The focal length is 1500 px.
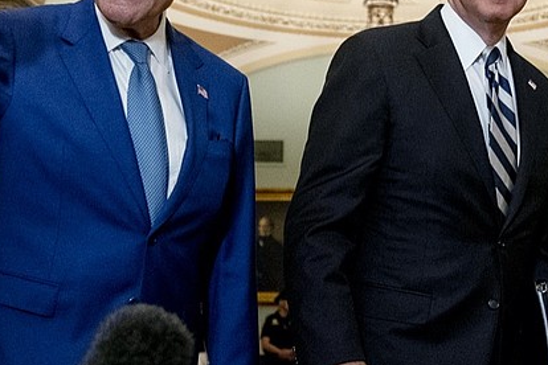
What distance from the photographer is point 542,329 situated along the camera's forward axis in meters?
3.46

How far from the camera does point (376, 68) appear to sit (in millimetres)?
3367

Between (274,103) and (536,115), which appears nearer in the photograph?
(536,115)

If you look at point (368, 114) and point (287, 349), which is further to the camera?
point (287, 349)

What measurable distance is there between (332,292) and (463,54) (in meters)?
0.68

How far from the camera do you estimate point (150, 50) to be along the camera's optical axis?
9.41 ft

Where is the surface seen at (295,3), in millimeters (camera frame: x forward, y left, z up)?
(22033, -321, 2635)

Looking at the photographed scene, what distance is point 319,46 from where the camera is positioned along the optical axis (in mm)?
22566

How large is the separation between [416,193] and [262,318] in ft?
63.2

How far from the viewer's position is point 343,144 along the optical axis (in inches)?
129

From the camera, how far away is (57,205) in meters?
2.66

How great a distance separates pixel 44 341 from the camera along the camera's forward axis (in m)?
2.59

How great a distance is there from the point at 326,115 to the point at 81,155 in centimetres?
81

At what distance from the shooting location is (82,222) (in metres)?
2.66

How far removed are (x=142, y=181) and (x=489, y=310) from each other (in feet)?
3.18

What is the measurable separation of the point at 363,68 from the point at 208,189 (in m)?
0.70

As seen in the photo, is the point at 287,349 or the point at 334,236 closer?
the point at 334,236

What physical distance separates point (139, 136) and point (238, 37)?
64.4 feet

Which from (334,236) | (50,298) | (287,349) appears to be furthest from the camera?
(287,349)

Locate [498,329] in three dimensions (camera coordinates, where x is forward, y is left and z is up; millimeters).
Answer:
(3310, -495, -326)

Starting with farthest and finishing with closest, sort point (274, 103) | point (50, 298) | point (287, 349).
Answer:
point (274, 103), point (287, 349), point (50, 298)

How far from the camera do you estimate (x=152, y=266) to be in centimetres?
269

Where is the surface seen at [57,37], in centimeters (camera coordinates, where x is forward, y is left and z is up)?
(279, 40, 27)
